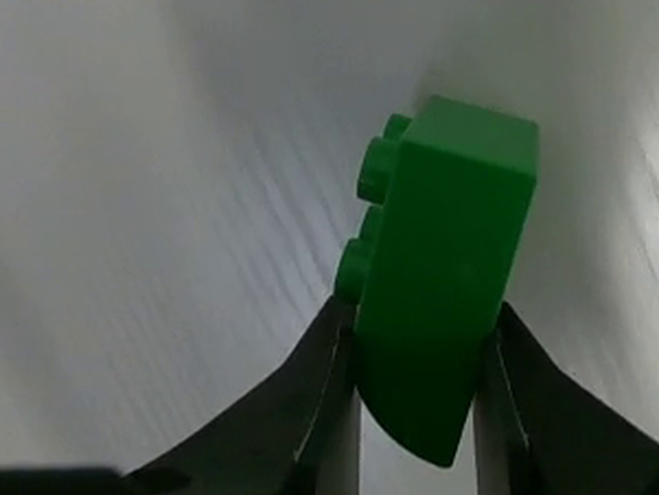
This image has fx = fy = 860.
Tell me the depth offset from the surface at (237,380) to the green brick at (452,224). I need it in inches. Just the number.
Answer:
-2.3
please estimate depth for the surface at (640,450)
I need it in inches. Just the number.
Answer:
3.2
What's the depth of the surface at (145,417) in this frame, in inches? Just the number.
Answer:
7.2
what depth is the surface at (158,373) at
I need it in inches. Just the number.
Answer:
7.1
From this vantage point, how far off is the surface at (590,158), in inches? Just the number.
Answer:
5.6
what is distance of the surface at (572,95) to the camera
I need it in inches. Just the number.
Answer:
5.5
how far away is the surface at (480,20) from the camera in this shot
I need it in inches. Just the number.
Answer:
5.4
